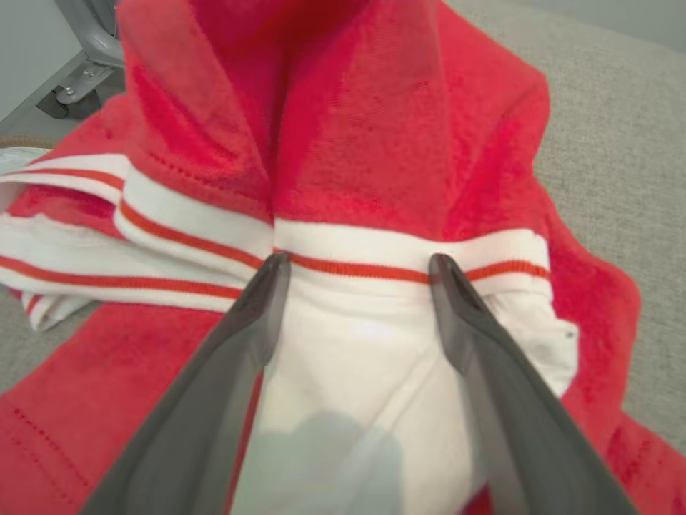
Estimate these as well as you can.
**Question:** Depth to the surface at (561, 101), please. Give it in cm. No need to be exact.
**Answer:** 17

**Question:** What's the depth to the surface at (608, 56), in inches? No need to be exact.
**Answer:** 8

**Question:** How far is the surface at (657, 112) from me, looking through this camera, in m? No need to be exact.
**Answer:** 0.17

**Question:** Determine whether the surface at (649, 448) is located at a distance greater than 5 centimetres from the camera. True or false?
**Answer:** True

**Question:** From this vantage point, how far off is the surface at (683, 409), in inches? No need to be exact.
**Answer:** 4

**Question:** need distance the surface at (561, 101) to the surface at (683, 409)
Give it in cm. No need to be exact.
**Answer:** 14

